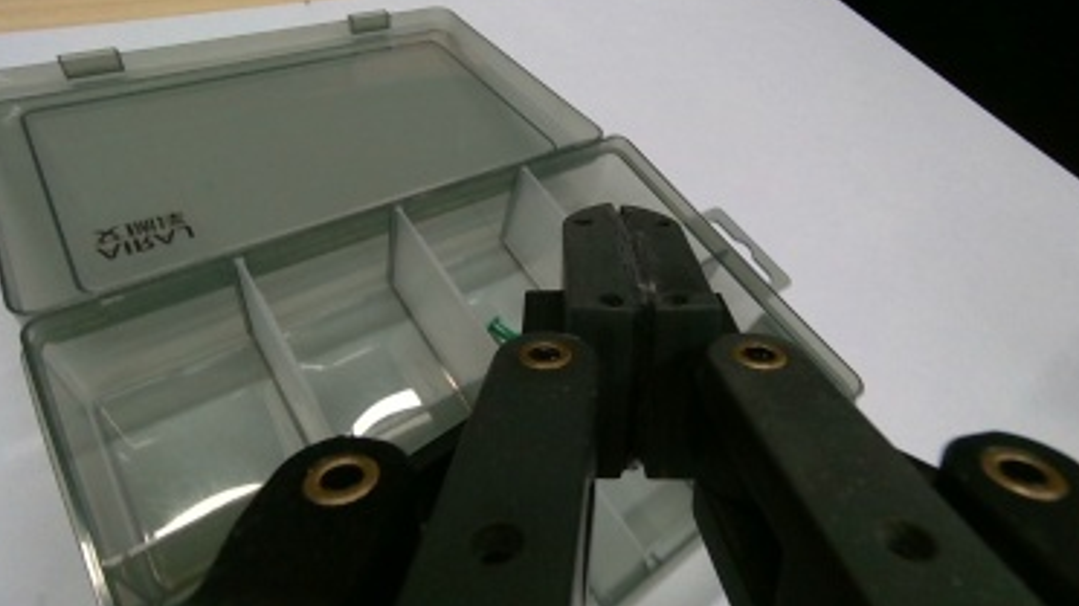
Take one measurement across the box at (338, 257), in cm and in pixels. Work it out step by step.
True size ≈ 19.4 cm
Opposite edges: (25, 354), (647, 163)
Size in pixels = √((647 − 25)² + (354 − 163)²) = 651 px
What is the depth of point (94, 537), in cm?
12.7
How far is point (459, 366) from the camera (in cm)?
20.2
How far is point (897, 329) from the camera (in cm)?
28.3
